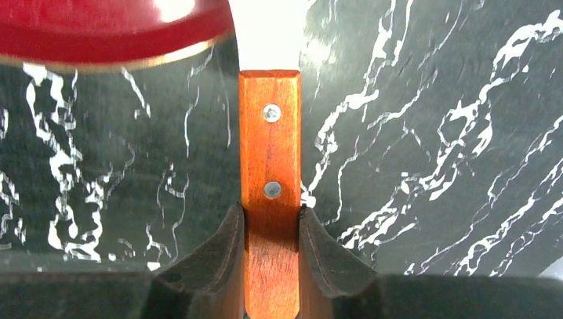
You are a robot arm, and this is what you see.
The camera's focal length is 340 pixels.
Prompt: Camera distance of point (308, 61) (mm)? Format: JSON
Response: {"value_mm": 210}

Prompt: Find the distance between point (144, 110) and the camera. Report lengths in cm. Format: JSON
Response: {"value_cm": 21.5}

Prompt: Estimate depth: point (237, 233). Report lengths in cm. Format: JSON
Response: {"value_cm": 10.7}

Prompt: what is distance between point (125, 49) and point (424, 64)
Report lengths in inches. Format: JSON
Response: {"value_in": 7.1}

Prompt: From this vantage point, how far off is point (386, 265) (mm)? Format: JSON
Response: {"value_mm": 357}

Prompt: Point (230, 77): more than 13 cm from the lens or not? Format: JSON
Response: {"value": true}

